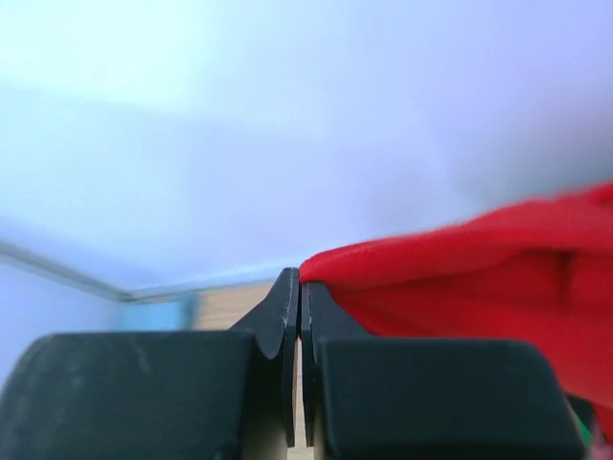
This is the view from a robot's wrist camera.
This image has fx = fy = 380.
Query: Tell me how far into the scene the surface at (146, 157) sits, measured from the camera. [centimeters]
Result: 49.1 cm
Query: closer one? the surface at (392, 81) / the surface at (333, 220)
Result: the surface at (392, 81)
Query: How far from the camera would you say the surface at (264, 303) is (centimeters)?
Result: 10.1 cm
